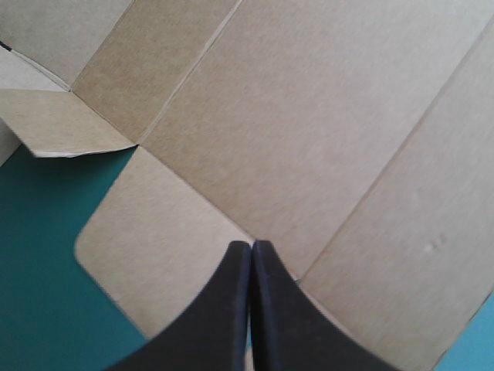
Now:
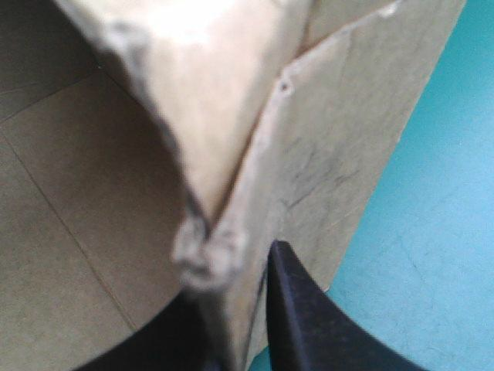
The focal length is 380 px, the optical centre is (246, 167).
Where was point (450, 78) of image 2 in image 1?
out of view
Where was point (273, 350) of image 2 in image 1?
on the gripper
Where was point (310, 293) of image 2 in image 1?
on the gripper
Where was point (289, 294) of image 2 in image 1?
on the gripper
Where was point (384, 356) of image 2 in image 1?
on the gripper
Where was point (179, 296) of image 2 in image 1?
on the gripper
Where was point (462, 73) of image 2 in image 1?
out of view
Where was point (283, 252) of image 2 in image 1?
on the gripper
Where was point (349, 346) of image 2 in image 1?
on the gripper
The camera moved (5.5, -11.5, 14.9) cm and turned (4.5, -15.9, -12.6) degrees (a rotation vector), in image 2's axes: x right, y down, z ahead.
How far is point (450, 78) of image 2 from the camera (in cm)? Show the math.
Same point in image 1: out of view, so can't triangulate
Depth ≈ 31.4 cm
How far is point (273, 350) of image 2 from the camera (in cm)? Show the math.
Same point in image 1: it moves with the camera, so can't triangulate
Depth ≈ 10.1 cm
